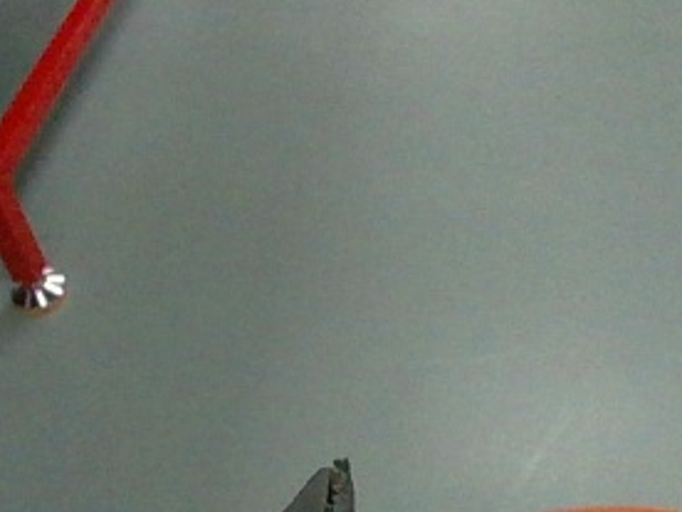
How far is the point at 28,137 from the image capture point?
157.8 centimetres

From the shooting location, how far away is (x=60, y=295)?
148.4 cm

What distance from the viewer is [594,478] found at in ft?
3.92

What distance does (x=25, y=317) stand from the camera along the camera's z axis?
1464 mm
